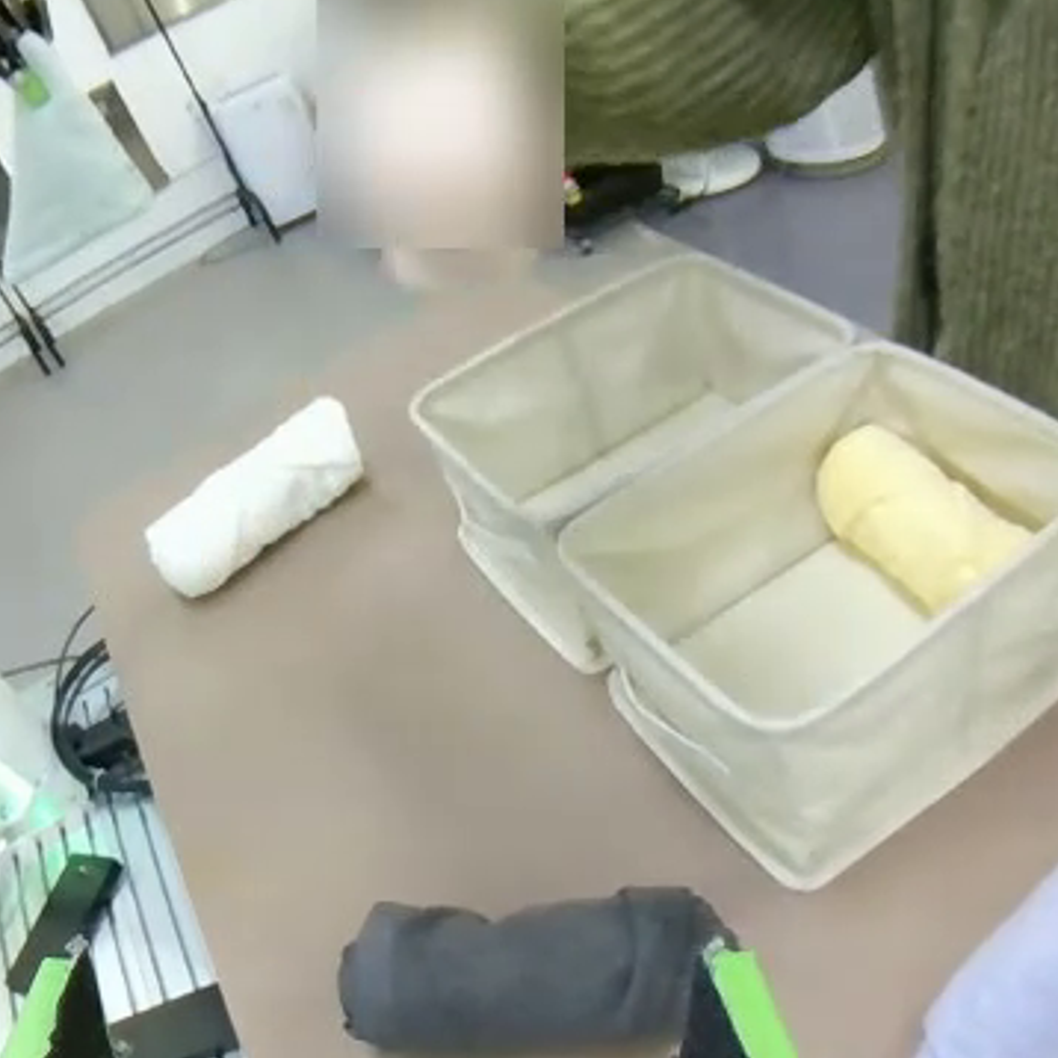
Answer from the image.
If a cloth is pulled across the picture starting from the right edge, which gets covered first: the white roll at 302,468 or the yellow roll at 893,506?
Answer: The yellow roll.
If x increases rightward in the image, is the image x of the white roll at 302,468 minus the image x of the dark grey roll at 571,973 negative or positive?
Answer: Negative.
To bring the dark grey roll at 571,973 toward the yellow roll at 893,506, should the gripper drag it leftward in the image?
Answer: No.
